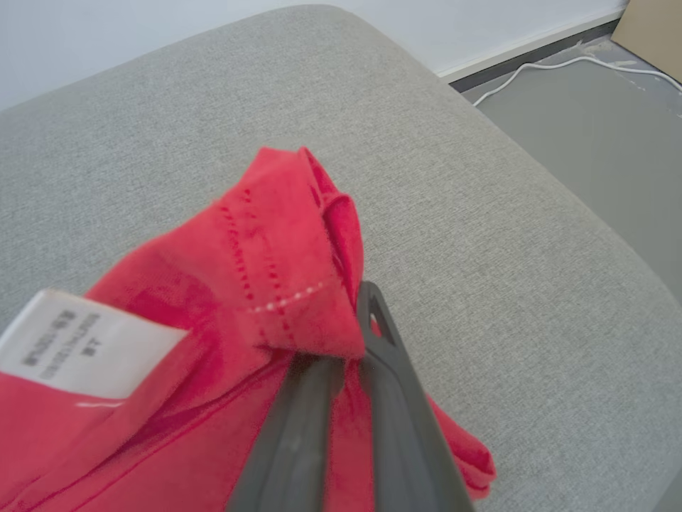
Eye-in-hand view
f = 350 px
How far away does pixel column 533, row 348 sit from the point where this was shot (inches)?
From the look of it, pixel column 533, row 348 is 6.8 in from the camera.
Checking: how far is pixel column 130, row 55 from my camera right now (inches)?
From the look of it, pixel column 130, row 55 is 17.3 in from the camera.
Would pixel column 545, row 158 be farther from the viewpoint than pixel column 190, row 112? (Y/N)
Y
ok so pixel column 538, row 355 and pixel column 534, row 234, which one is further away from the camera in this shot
Checking pixel column 538, row 355 against pixel column 534, row 234, the farther from the camera turns out to be pixel column 534, row 234.
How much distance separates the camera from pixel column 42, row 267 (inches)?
Looking through the camera, pixel column 42, row 267 is about 7.8 in away.
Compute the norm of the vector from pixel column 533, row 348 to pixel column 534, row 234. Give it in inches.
A straight line from pixel column 533, row 348 to pixel column 534, row 234 would be 2.8 in long.
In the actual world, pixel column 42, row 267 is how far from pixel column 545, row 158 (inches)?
The distance of pixel column 42, row 267 from pixel column 545, row 158 is about 30.3 in.
